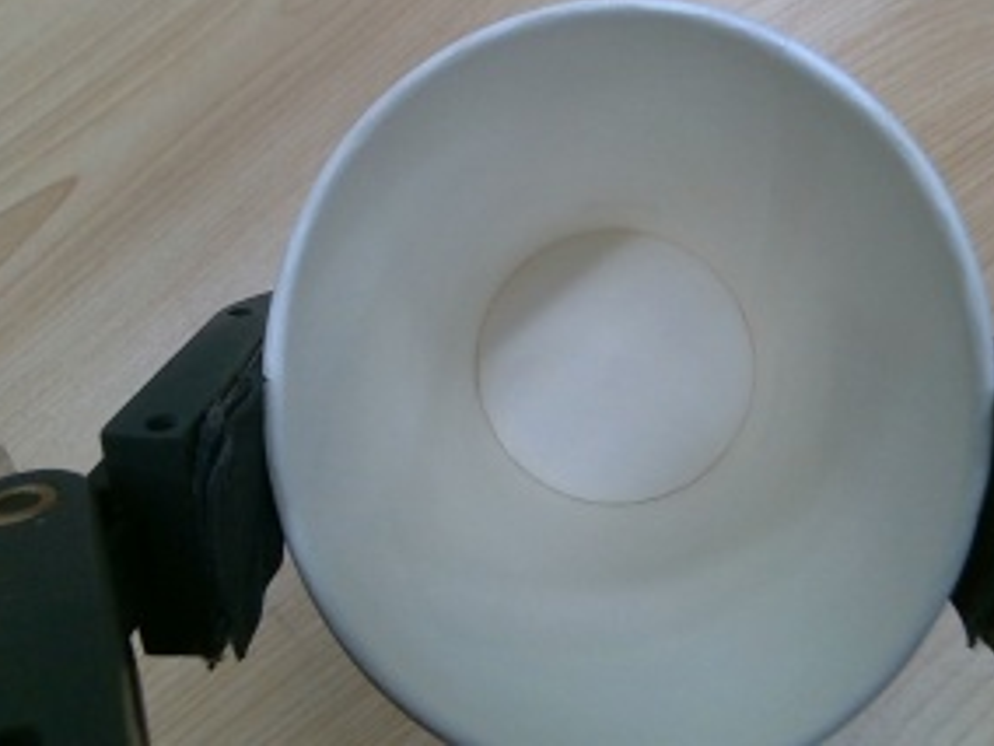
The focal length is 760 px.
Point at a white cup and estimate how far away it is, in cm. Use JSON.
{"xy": [631, 358], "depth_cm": 13.4}
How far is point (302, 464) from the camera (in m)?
0.08
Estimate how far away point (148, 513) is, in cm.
6.8
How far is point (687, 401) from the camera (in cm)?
13.1
